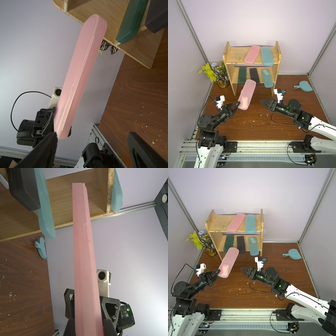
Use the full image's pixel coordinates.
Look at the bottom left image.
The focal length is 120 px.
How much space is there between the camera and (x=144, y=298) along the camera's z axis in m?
0.743

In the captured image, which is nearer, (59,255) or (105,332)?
(105,332)

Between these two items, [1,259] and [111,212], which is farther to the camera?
[1,259]

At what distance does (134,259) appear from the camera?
2.712 ft

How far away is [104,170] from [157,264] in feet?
2.397

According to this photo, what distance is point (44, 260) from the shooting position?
839 millimetres

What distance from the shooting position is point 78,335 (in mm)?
77

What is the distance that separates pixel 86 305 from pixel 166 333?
891 mm

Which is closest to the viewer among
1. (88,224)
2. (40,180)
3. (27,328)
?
(88,224)

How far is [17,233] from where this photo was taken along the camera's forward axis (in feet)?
1.450

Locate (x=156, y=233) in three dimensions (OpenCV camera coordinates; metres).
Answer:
(0.560, -0.135, 0.853)

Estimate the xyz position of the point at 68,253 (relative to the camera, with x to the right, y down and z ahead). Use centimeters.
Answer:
(-11.2, 1.6, 90.3)

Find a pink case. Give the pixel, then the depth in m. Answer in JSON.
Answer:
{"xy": [83, 250], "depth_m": 0.105}

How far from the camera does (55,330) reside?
0.764 metres

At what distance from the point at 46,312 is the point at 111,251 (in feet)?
1.870

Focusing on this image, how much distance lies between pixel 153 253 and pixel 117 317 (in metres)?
0.734

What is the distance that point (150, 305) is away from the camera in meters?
0.725

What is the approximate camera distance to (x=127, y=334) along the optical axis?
70.2 cm
